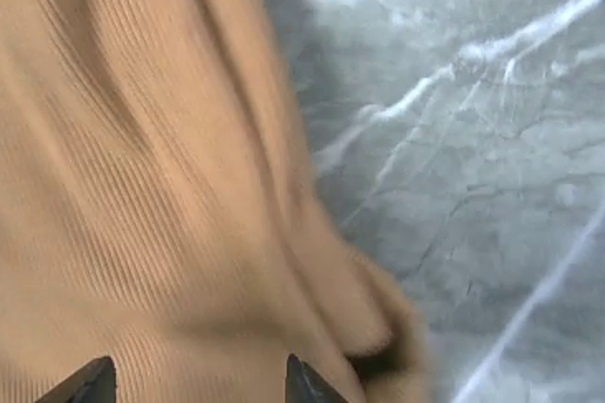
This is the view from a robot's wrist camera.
1. Is the cloth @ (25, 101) less than 10cm from the gripper's fingertips? (yes/no)
yes
